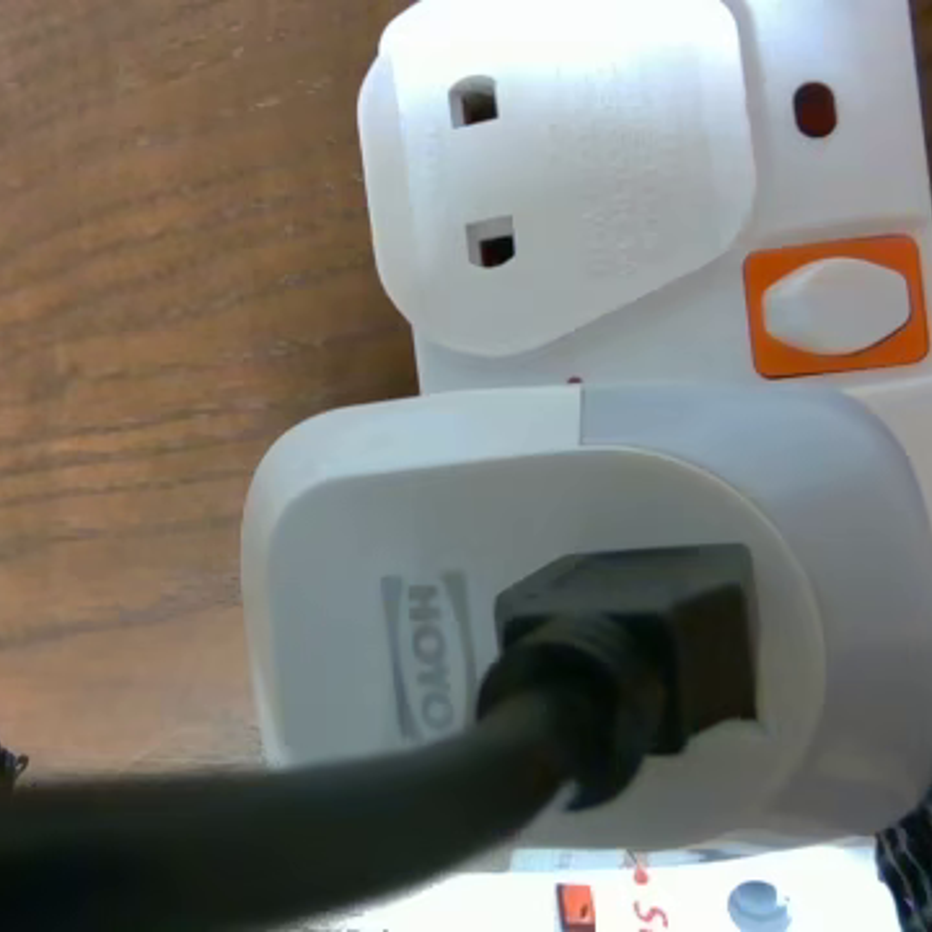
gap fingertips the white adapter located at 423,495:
3.5 cm
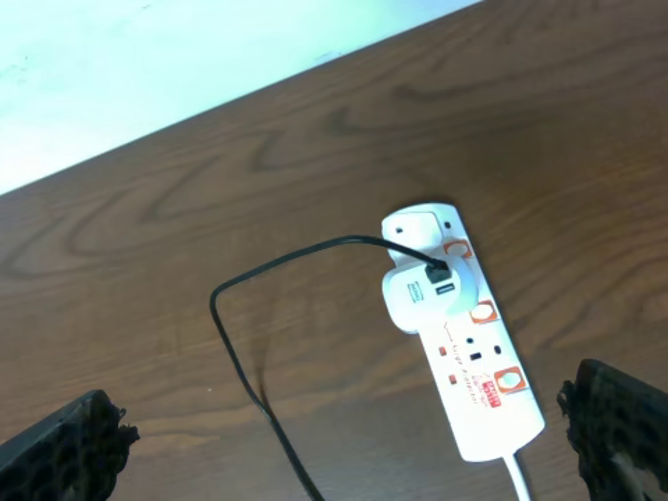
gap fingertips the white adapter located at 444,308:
24.9 cm
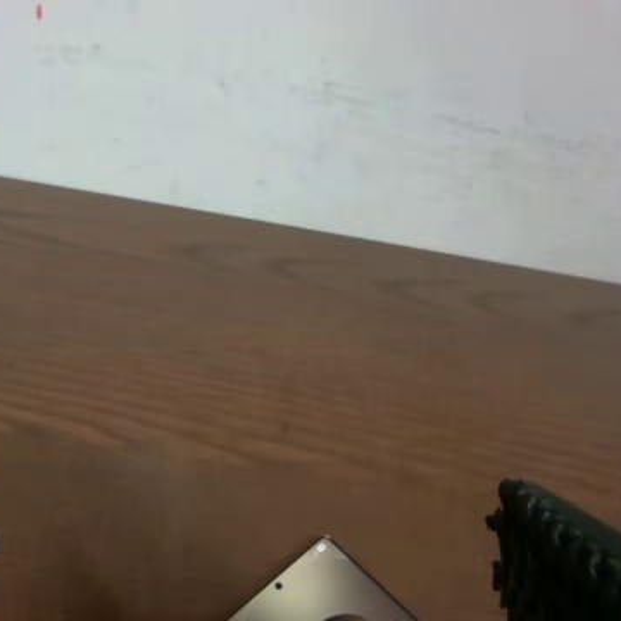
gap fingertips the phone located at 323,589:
18.3 cm
